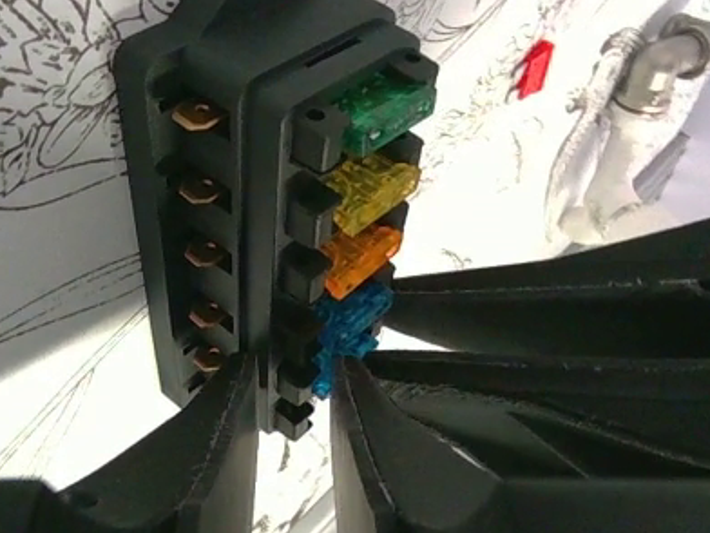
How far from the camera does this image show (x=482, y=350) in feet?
0.539

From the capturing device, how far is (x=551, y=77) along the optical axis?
0.276m

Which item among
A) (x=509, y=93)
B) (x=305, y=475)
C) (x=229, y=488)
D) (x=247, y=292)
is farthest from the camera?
(x=305, y=475)

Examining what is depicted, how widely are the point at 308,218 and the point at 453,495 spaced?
5.3 centimetres

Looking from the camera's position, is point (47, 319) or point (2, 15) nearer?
point (2, 15)

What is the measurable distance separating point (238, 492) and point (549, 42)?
0.207 metres

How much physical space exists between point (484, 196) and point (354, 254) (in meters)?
0.172

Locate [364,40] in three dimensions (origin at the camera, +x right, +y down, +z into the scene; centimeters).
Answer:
(0.1, -3.7, 11.6)

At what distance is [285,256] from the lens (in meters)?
0.124

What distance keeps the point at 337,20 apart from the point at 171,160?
1.40 inches

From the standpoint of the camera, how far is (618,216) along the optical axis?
0.377 meters

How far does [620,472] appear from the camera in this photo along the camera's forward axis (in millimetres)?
130

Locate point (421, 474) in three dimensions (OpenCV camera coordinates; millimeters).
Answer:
(8, 24, 83)

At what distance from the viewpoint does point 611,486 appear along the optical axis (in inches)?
1.36

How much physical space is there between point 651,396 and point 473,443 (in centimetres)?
4.0

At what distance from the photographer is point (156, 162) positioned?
0.114 meters

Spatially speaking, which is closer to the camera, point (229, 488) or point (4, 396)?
point (229, 488)

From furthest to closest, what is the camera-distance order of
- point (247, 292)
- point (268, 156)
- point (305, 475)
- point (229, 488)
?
1. point (305, 475)
2. point (247, 292)
3. point (268, 156)
4. point (229, 488)

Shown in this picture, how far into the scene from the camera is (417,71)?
11.7 cm

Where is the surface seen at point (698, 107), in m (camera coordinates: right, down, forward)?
(0.309, -0.143, 0.667)

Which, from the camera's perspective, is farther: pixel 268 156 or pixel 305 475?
pixel 305 475

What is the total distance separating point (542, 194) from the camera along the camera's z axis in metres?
0.368

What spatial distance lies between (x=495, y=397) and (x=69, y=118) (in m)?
0.089
